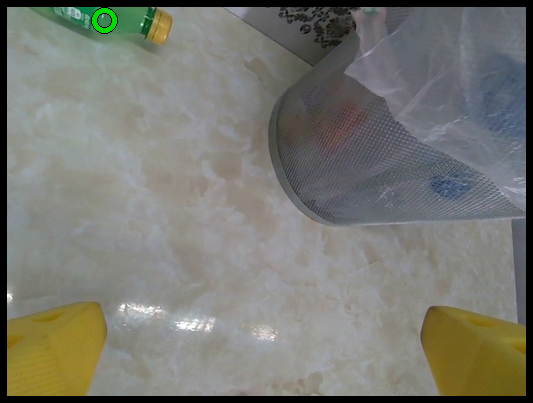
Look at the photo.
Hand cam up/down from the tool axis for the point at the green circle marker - Up.
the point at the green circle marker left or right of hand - Left.
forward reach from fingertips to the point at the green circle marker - 255 mm.
